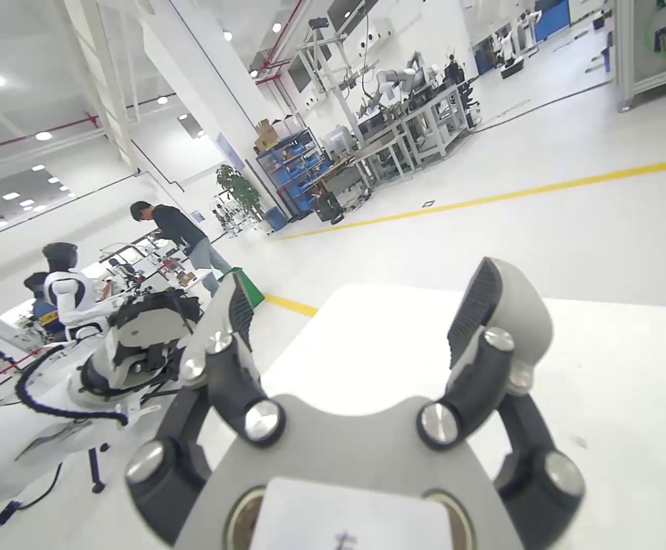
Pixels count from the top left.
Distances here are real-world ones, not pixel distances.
**Quick check: how far is the spot at (272, 316) from the spot at (559, 376)?**
2.28 m.

**What distance separates the spot at (280, 335) from the camera?**
1.93 m.

**Distance from camera: which is greater, the spot at (440, 182) or the spot at (358, 255)?**
The spot at (440, 182).

**Looking at this photo, is the spot at (272, 316) or the spot at (559, 376) farther from where the picture was taken?**
The spot at (272, 316).

**At what distance from the camera does the spot at (97, 32) appear?**
3.39 m.

**Estimate the distance from the camera to the spot at (113, 23).**
3.53 m.

**How far apart are the spot at (358, 255) and the spot at (280, 335) in real space, point to point?**
1.06 m.

